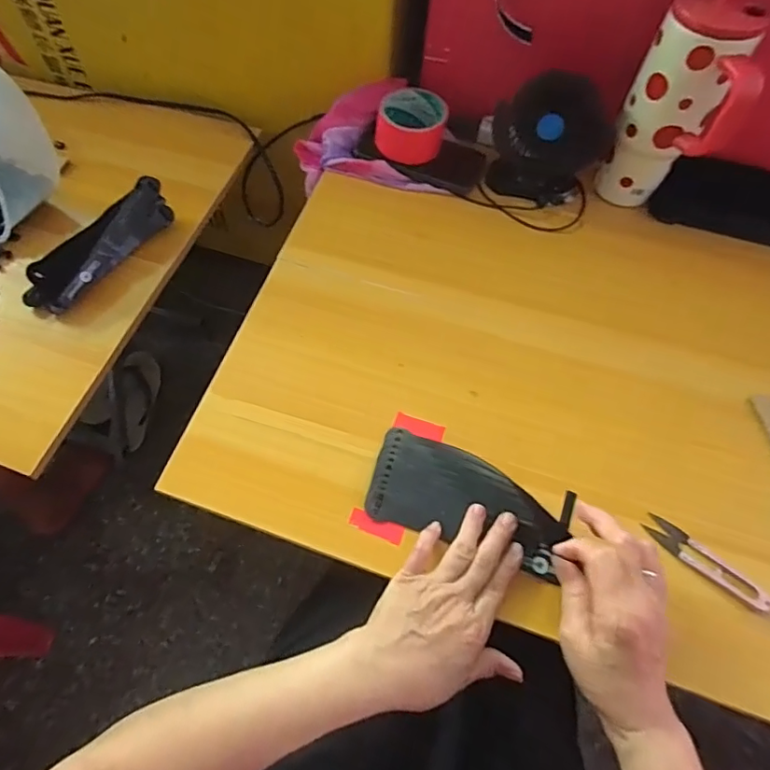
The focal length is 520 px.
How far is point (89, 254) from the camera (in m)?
0.644
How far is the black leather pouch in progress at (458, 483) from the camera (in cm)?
47.1
